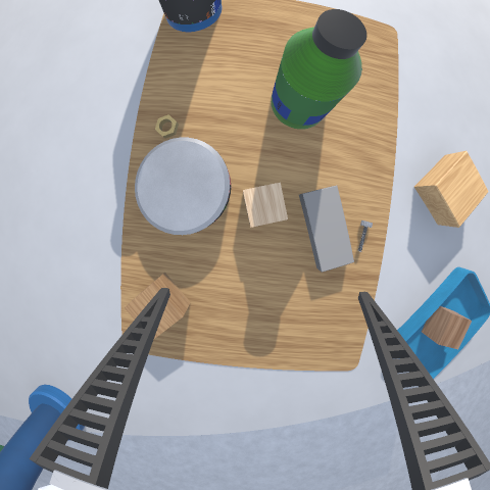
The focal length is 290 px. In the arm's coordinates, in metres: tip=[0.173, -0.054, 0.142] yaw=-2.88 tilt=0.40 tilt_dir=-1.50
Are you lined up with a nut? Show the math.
Nut: at (162, 123)
Where the gripper would land: (254, 252)
Offset right in the image ≈ -0.092 m
Offset up in the image ≈ 0.127 m
Image right, in the arm's axes = (cos(yaw), sin(yaw)) = (cos(-2.88), sin(-2.88)) = (-0.966, -0.259)
Image up, in the arm's axes = (-sin(yaw), cos(yaw)) = (0.259, -0.966)
Move = offset right × image right + offset up × image up = -0.092 × (-0.966, -0.259) + 0.127 × (0.259, -0.966) = (0.122, -0.099) m
Goal = tip + move = (0.173, -0.054) + (0.122, -0.099) = (0.295, -0.153) m
Distance to move = √(0.122² + (-0.099)²) = 0.157 m
Lined up (within 0.02 m)? 0.157 ≥ 0.02, so no
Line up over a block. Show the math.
Block: at (264, 204)
Where the gripper would land: (254, 252)
Offset right in the image ≈ 0.006 m
Offset up in the image ≈ 0.046 m
Image right, in the arm's axes = (cos(yaw), sin(yaw)) = (cos(-2.88), sin(-2.88)) = (-0.966, -0.259)
Image up, in the arm's axes = (-sin(yaw), cos(yaw)) = (0.259, -0.966)
Move = offset right × image right + offset up × image up = 0.006 × (-0.966, -0.259) + 0.046 × (0.259, -0.966) = (0.006, -0.046) m
Goal = tip + move = (0.173, -0.054) + (0.006, -0.046) = (0.179, -0.100) m
Distance to move = √(0.006² + (-0.046)²) = 0.046 m
Lined up before the move (within 0.02 m)? 0.046 ≥ 0.02, so no
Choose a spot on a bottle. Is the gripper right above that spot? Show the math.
Bottle: at (319, 68)
Where the gripper would land: (254, 252)
Offset right in the image ≈ 0.033 m
Offset up in the image ≈ 0.133 m
Image right, in the arm's axes = (cos(yaw), sin(yaw)) = (cos(-2.88), sin(-2.88)) = (-0.966, -0.259)
Image up, in the arm's axes = (-sin(yaw), cos(yaw)) = (0.259, -0.966)
Move = offset right × image right + offset up × image up = 0.033 × (-0.966, -0.259) + 0.133 × (0.259, -0.966) = (0.003, -0.137) m
Goal = tip + move = (0.173, -0.054) + (0.003, -0.137) = (0.176, -0.191) m
Distance to move = √(0.003² + (-0.137)²) = 0.137 m
Lined up (within 0.02 m)? 0.137 ≥ 0.02, so no
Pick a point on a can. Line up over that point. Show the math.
Can: at (182, 186)
Where the gripper would land: (254, 252)
Offset right in the image ≈ -0.063 m
Offset up in the image ≈ 0.061 m
Image right, in the arm's axes = (cos(yaw), sin(yaw)) = (cos(-2.88), sin(-2.88)) = (-0.966, -0.259)
Image up, in the arm's axes = (-sin(yaw), cos(yaw)) = (0.259, -0.966)
Move = offset right × image right + offset up × image up = -0.063 × (-0.966, -0.259) + 0.061 × (0.259, -0.966) = (0.077, -0.043) m
Goal = tip + move = (0.173, -0.054) + (0.077, -0.043) = (0.250, -0.097) m
Distance to move = √(0.077² + (-0.043)²) = 0.088 m
Lined up before the move (within 0.02 m)? 0.088 ≥ 0.02, so no
